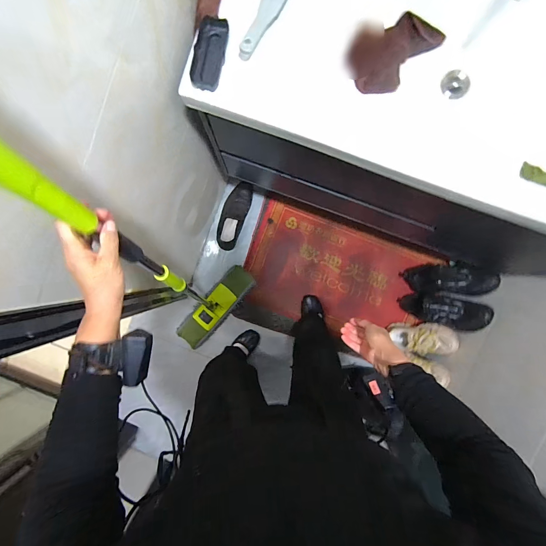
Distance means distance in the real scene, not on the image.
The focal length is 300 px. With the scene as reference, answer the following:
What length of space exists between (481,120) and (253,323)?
3.227 ft

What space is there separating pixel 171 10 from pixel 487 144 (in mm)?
693

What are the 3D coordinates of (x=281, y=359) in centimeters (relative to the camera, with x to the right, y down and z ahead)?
(3.3, 39.0, 131.8)

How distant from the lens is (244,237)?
133.5cm

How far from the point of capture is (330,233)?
1322 millimetres

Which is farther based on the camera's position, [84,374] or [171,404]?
[171,404]

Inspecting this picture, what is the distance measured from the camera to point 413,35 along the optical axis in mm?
707

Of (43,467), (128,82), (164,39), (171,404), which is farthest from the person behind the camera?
(171,404)

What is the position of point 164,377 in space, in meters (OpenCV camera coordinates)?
(-0.492, 0.481, 1.298)

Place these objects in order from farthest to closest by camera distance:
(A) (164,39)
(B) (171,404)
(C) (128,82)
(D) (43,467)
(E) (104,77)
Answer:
(B) (171,404) → (A) (164,39) → (C) (128,82) → (E) (104,77) → (D) (43,467)

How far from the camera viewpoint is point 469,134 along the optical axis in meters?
0.750

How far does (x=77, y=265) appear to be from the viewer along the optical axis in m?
0.333

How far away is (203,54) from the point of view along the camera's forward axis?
0.550 meters

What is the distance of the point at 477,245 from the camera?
3.818 ft

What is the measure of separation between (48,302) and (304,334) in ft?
3.359

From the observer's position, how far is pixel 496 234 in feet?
3.617

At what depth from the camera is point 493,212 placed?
0.584 meters

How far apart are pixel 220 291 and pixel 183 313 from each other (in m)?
0.209

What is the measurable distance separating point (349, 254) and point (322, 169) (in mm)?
382

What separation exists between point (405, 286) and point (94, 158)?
4.000 feet

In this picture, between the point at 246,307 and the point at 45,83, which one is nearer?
the point at 45,83

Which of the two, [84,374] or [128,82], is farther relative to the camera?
[128,82]

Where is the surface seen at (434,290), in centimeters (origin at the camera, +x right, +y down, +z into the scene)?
(59.8, 7.3, 118.5)
